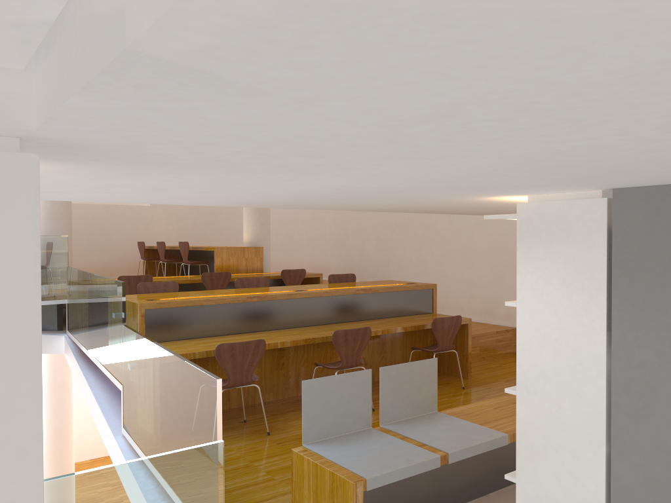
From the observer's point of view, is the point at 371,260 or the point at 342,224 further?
the point at 342,224

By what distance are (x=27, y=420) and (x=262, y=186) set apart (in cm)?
101

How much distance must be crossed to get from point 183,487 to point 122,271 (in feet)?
30.0

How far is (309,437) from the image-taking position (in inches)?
118

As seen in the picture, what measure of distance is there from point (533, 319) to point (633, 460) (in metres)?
0.54

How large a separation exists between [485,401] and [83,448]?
9183 mm

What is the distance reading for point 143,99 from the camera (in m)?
0.67

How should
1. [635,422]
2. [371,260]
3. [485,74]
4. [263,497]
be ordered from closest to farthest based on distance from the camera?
1. [485,74]
2. [635,422]
3. [263,497]
4. [371,260]

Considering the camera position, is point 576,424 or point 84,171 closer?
point 84,171

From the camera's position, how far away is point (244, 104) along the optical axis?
692 millimetres

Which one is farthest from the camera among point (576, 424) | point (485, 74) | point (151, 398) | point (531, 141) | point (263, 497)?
point (151, 398)

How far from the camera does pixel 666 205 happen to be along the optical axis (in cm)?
172

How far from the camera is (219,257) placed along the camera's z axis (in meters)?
8.17

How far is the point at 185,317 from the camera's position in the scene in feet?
15.1

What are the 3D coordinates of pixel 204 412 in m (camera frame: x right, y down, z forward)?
(-0.62, 0.76, 2.76)

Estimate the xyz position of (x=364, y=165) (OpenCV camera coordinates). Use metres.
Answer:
(0.06, -0.19, 1.26)

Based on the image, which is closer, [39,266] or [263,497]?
[39,266]

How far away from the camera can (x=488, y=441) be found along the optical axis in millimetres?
3031

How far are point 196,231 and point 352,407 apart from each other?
923cm

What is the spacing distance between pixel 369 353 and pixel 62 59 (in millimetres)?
5167

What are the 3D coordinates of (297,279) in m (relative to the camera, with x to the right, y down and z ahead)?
(-0.50, 0.38, 7.74)

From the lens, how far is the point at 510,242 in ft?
23.5

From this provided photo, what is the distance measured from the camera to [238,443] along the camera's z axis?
3966 millimetres
